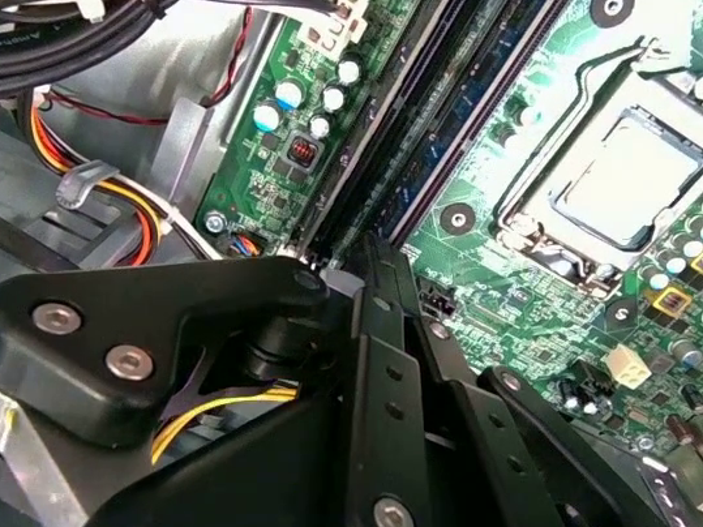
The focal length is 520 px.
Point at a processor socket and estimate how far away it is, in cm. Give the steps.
Pixel: (637, 149)
Edge pixels: (546, 137), (677, 219)
Size in pixels = √((677 − 546)² + (219 − 137)²) = 155 px
True size ≈ 5.2 cm
Depth = focal length × true size ÷ size in pixels = 520 × 5.2 ÷ 155 = 17.4 cm
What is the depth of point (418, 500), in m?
0.067
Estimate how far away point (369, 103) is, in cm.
15.1
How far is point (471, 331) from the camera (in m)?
0.203
